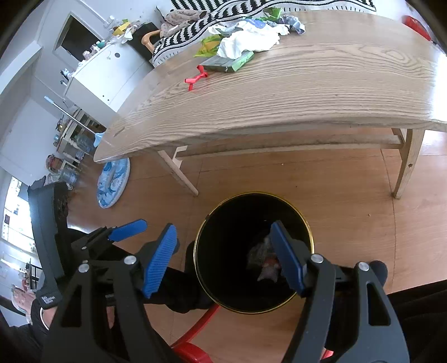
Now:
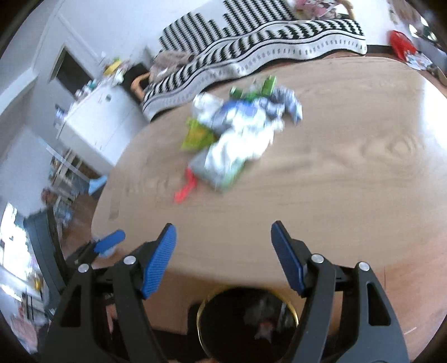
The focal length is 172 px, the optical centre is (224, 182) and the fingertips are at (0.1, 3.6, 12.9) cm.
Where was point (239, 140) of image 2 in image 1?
[249, 34]
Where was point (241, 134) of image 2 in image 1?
[250, 32]
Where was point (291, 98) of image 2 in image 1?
[295, 20]
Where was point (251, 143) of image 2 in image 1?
[259, 38]
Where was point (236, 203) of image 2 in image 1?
[246, 74]
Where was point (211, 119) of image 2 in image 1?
[224, 28]
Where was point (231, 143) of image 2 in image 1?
[241, 35]
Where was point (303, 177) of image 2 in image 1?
[308, 55]
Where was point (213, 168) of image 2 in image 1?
[224, 55]
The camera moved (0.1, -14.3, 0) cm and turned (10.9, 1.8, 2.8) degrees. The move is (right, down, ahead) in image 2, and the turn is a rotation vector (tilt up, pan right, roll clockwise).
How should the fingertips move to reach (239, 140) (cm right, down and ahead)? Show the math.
In image 1: (249, 34)
Lens distortion: too large to triangulate
Depth ≈ 24.6 cm
Right of the camera ≈ 2.2 cm
Down from the camera ≈ -6.2 cm
Offset = (right, down, depth) - fingertips = (2.2, -6.2, 24.6) - (0.1, 3.6, 12.9) = (2.1, -9.8, 11.7) cm
If I closed now, would that point be between the fingertips? no
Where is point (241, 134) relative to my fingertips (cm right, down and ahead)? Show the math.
In image 1: (250, 32)
Lens distortion: too large to triangulate
Depth ≈ 25.5 cm
Right of the camera ≈ 2.6 cm
Down from the camera ≈ -7.4 cm
Offset = (right, down, depth) - fingertips = (2.6, -7.4, 25.5) - (0.1, 3.6, 12.9) = (2.5, -11.0, 12.6) cm
If I closed now, would that point be between the fingertips? no
